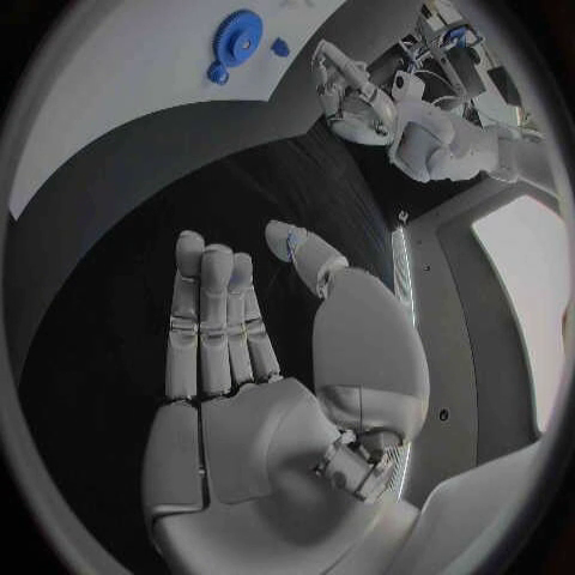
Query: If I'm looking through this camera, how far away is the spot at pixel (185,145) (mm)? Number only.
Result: 194
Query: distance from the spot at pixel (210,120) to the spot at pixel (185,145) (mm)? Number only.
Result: 52
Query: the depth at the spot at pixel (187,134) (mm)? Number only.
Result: 179
